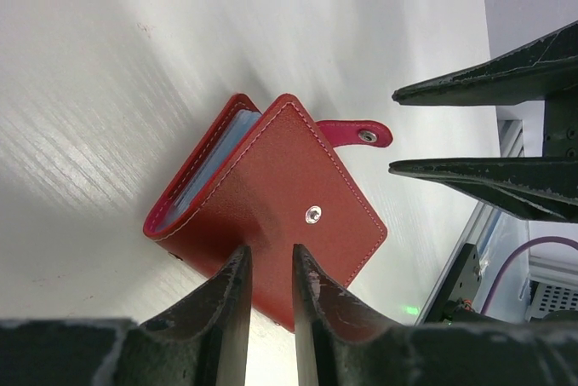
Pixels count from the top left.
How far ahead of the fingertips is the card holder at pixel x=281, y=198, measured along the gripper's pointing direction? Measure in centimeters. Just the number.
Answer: 2
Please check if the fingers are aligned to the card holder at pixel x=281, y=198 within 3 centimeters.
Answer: yes
